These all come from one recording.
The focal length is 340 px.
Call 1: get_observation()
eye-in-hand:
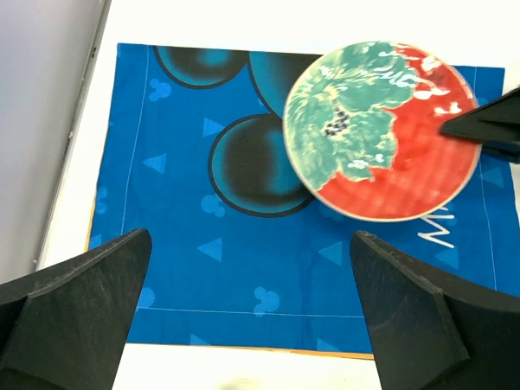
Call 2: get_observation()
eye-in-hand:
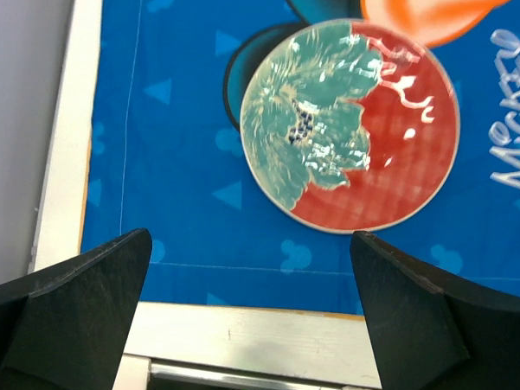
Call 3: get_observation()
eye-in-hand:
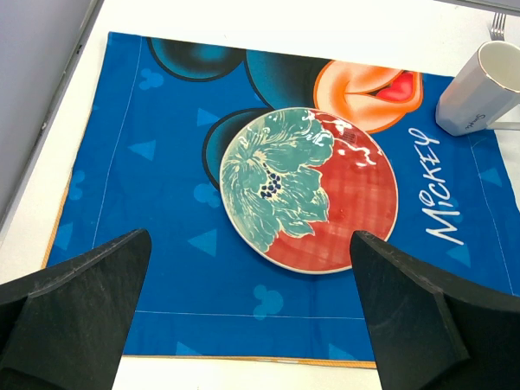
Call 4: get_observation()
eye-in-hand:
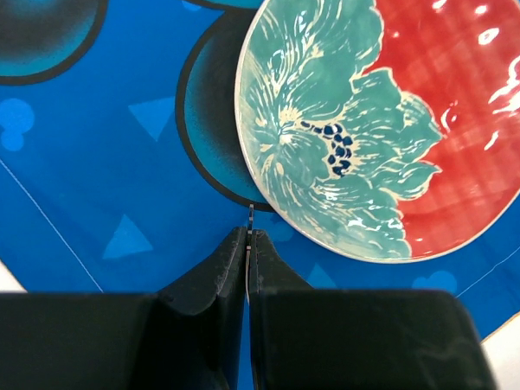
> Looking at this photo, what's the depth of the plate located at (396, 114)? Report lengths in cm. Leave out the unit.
24.0
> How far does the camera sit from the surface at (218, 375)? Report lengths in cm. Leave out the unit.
6.8
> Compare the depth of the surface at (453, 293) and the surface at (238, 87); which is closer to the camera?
surface at (238, 87)
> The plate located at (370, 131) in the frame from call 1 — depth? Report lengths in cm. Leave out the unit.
39.3
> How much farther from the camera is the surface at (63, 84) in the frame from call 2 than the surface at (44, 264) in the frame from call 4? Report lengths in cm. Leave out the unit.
15.8
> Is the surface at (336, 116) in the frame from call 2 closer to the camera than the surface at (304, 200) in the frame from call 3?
yes
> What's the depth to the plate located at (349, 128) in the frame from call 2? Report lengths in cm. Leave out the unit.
35.3
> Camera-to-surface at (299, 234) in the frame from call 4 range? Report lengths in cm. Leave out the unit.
24.6
